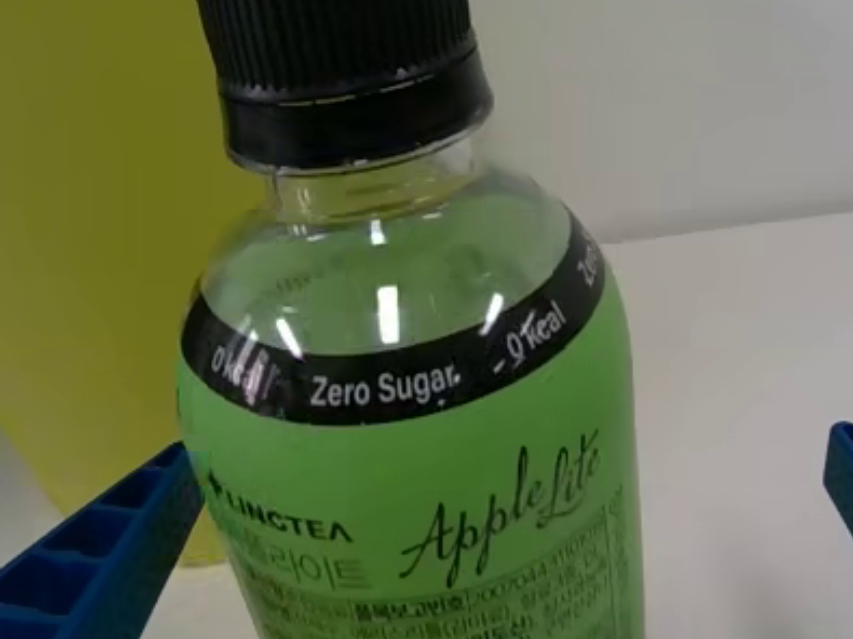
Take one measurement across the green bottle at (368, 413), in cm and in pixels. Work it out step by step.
True size ≈ 5.6 cm
Endpoints: (183, 423), (631, 400)
Size in the image = sqrt((631 - 183)^2 + (423 - 400)^2) = 449 px
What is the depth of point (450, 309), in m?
0.093
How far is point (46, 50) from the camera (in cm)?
18.2
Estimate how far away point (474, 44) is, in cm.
9.9
